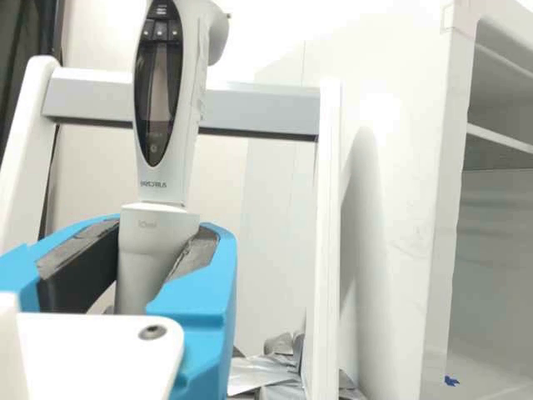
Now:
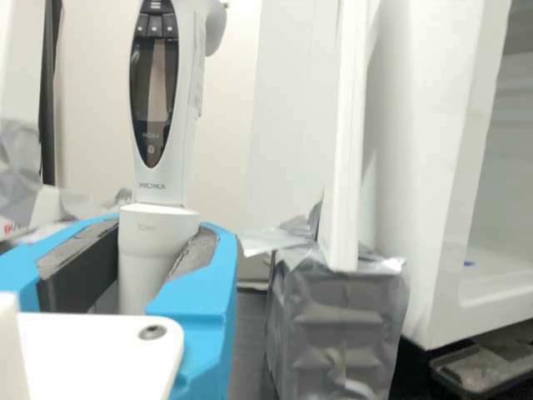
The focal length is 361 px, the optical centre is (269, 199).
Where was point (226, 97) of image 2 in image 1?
[217, 184]
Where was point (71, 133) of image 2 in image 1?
[63, 218]
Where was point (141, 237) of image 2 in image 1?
moved
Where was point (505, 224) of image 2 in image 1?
[487, 333]
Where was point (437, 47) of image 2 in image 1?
[401, 201]
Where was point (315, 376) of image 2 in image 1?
out of view
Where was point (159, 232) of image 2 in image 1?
moved
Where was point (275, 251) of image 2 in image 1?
[258, 389]
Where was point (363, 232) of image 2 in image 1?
[346, 361]
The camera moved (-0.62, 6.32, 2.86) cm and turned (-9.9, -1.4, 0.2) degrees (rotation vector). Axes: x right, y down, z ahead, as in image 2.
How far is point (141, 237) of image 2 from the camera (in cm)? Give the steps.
Same point in image 1: it moved, so can't triangulate
Estimated depth ≈ 11.5 cm
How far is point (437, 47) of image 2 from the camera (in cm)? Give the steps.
Same point in image 1: (401, 201)
Lens distortion: small
Without the rotation = (401, 201) rotated by (9.9, 1.4, -0.2) degrees = (413, 137)
Shift in y = 137 - 47 = 90 px
Pixels from centre = 137 - 199 = -62 px
Depth = (focal length × move down - pixels from centre × move ahead) / shift = (361 × 6.32 - (-62) × 2.86) / 90 = (2281.52 - (-177.32)) / 90 = 2458.84 / 90 = 27.3 cm
